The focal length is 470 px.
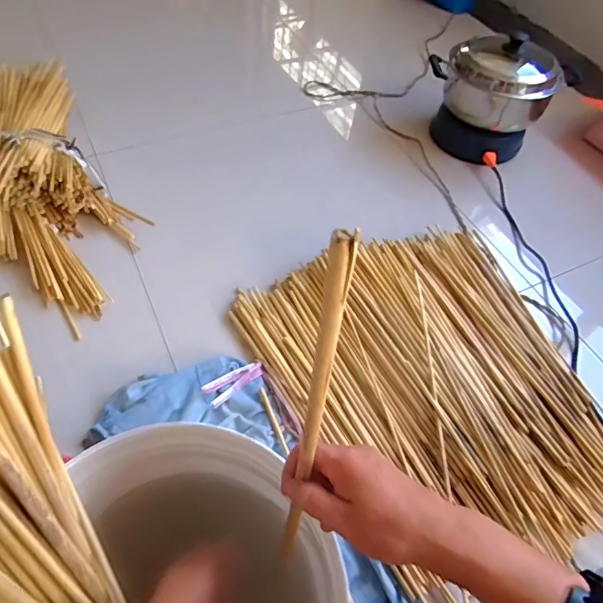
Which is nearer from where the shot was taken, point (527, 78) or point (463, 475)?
point (463, 475)

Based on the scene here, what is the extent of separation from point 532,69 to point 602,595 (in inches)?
51.45

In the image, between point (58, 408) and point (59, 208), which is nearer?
point (58, 408)

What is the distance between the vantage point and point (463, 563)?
11.93 inches

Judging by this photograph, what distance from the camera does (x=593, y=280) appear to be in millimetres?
1754

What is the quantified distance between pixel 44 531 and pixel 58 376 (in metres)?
0.503

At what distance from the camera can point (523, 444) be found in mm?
817

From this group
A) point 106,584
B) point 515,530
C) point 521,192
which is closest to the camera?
point 106,584

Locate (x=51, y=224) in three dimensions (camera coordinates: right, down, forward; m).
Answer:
(-0.542, -0.167, 1.001)

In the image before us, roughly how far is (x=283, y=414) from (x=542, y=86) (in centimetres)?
107.3

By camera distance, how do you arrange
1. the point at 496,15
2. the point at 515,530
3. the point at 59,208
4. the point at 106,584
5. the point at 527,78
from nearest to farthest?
the point at 106,584 → the point at 515,530 → the point at 59,208 → the point at 527,78 → the point at 496,15

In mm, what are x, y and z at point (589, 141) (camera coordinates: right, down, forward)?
(906, -506, 1494)

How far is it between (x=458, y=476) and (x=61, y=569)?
0.612 m

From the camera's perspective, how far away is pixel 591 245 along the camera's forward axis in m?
1.593

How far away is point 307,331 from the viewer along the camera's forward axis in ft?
3.048

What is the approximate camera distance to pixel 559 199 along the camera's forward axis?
1533mm

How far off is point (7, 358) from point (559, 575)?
1.345 feet

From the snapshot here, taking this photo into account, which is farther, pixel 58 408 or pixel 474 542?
pixel 58 408

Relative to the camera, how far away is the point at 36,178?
3.174 feet

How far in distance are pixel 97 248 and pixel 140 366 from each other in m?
0.319

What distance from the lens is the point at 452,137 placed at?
1.364 m

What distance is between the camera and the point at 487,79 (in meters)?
1.192

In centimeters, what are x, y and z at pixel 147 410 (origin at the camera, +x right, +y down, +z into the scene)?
(-27.0, 19.0, 82.1)
